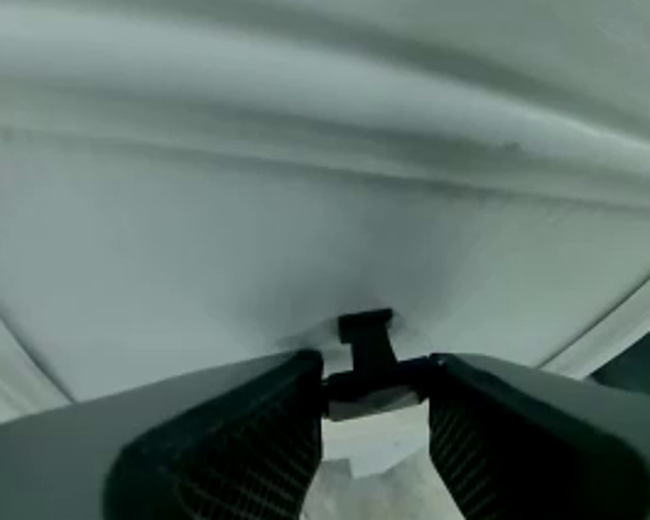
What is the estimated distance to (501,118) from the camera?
62 mm

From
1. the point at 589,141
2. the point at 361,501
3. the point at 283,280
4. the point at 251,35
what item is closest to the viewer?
the point at 251,35

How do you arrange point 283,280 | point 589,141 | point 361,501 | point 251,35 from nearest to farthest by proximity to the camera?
point 251,35 → point 589,141 → point 283,280 → point 361,501

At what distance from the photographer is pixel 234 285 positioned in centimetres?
9.9

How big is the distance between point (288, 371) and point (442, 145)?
0.217 feet

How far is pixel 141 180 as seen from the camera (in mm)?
70

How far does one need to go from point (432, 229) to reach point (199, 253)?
0.057m

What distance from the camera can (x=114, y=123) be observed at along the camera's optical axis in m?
0.056

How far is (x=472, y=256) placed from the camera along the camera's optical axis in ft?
0.319

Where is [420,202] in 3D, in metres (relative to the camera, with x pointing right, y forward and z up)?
(0.022, 0.081, 0.013)

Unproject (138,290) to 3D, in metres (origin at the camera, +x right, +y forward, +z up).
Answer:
(-0.051, 0.099, -0.010)

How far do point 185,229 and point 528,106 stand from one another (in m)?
0.078

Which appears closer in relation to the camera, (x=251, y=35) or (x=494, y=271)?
(x=251, y=35)

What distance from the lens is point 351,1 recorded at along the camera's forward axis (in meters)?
0.045

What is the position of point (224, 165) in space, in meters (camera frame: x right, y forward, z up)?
(-0.020, 0.069, 0.018)

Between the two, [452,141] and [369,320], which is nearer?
[452,141]

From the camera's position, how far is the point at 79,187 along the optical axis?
70 millimetres

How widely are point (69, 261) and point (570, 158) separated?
0.406 ft

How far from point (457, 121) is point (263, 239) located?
0.050 m

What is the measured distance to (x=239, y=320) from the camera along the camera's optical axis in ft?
0.362

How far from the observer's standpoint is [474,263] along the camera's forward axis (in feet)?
0.326

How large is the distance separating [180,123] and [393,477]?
0.580 metres

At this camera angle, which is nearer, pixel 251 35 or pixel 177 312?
pixel 251 35
